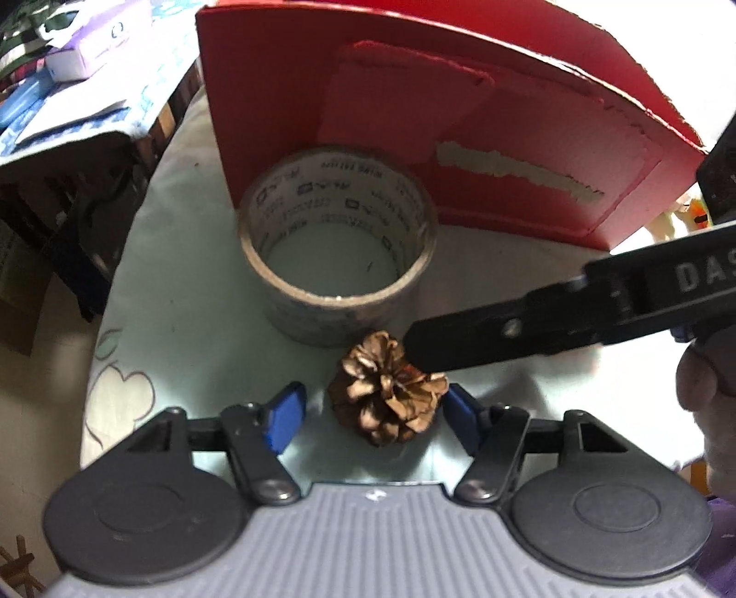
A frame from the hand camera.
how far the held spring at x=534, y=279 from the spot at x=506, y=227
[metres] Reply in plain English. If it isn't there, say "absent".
absent
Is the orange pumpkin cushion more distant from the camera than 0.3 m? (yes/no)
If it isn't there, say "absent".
absent
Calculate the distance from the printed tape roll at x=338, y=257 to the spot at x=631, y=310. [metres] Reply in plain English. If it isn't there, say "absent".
A straight line from the printed tape roll at x=338, y=257 to the spot at x=631, y=310 would be 0.158 m long.
